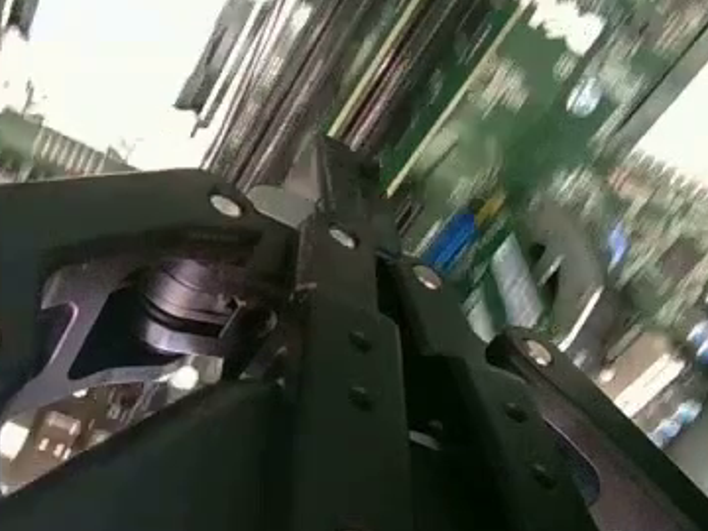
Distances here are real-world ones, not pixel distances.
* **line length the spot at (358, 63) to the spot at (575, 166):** 71 mm.
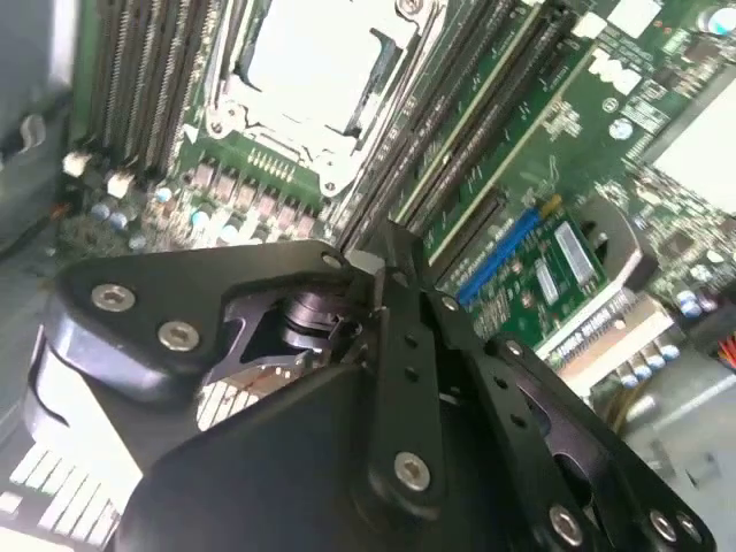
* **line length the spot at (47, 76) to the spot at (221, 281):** 163 mm.
